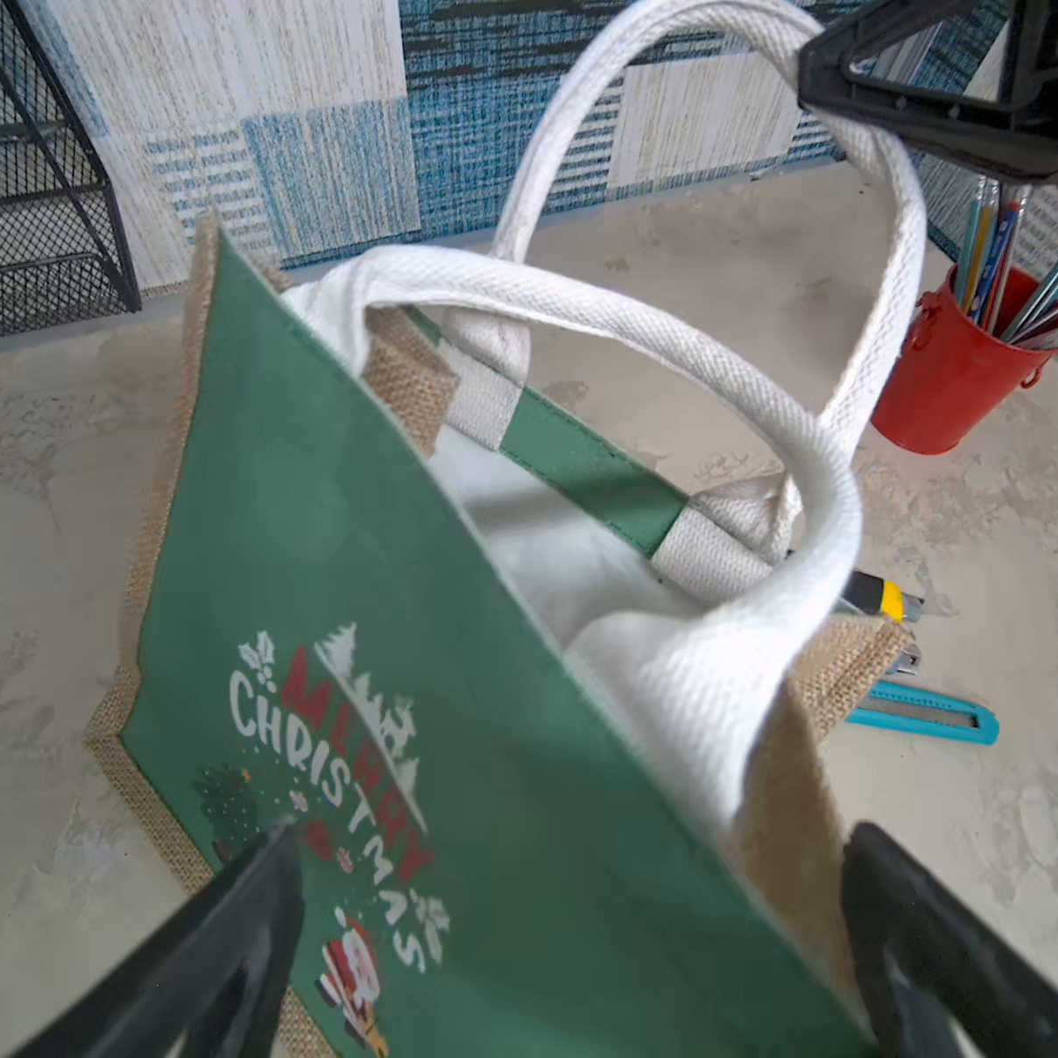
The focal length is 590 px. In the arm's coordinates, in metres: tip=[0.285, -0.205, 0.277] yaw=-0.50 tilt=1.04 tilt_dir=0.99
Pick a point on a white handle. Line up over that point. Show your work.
White handle: pixel (903, 265)
Going straight down, the gripper lands at: (512, 898)
Error right in the image ≈ 0.104 m
Error up in the image ≈ 0.155 m
Image right, in the arm's axes = (cos(yaw), sin(yaw)) = (cos(-0.50), sin(-0.50)) = (0.878, -0.479)
Image up, in the arm's axes = (-sin(yaw), cos(yaw)) = (0.479, 0.878)
Move = error right * image right + error up * image up = 0.104 * (0.878, -0.479) + 0.155 * (0.479, 0.878) = (0.166, 0.086) m
Target = tip + move = (0.285, -0.205) + (0.166, 0.086) = (0.451, -0.119) m
Length of the move = sqrt(0.166^2 + 0.086^2) = 0.187 m
Lined up to begin with (within 0.02 m)? 0.187 >= 0.02, so no
